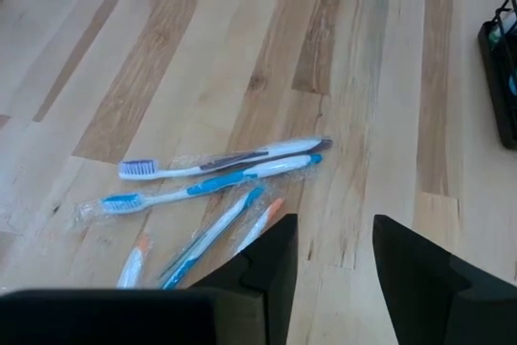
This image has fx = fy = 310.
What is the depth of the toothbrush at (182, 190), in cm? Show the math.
Physical size: about 18.5 cm
Edges: (102, 208), (321, 160)
Apparent size = sqrt((321 - 102)^2 + (208 - 160)^2) = 224 px
Depth = focal length * physical size / apparent size = 310 * 18.5 / 224 = 25.6 cm
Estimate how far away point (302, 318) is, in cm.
23.2
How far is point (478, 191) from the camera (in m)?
0.280
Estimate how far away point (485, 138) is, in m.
0.303
